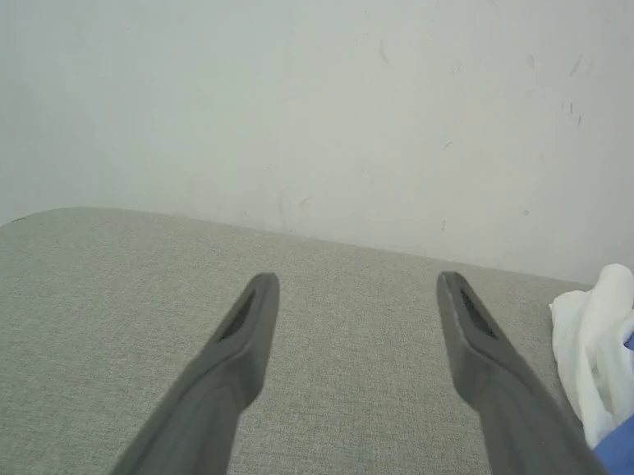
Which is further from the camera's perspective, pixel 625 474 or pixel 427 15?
pixel 427 15

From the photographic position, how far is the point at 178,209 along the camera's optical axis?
694 millimetres

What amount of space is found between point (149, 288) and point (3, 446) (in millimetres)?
153

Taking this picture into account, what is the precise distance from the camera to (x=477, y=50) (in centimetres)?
51.1

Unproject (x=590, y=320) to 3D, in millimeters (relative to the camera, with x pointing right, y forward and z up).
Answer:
(207, 285, -64)

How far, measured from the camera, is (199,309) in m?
0.348

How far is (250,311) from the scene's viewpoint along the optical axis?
0.298 ft

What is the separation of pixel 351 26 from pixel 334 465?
1.649ft

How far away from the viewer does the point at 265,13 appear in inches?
20.94

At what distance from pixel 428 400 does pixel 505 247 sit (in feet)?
1.463

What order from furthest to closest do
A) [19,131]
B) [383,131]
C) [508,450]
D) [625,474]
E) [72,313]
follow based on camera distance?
[19,131] > [383,131] > [72,313] > [625,474] > [508,450]

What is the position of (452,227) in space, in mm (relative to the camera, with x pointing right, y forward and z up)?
(219, 636, 15)

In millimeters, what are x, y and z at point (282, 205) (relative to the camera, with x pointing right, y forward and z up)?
(-55, 663, 51)

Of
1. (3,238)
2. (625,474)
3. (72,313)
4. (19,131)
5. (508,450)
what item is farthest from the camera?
(19,131)

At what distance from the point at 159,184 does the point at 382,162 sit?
1.165ft

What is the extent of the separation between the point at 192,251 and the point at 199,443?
39.4 cm

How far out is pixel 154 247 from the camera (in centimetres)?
44.3

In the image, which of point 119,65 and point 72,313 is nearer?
point 72,313

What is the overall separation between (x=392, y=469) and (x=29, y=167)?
28.48 inches

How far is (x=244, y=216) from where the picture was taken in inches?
26.90

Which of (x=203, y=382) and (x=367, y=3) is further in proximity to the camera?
(x=367, y=3)

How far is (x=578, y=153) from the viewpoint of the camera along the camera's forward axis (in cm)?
55.2

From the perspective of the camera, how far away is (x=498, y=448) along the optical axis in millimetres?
64
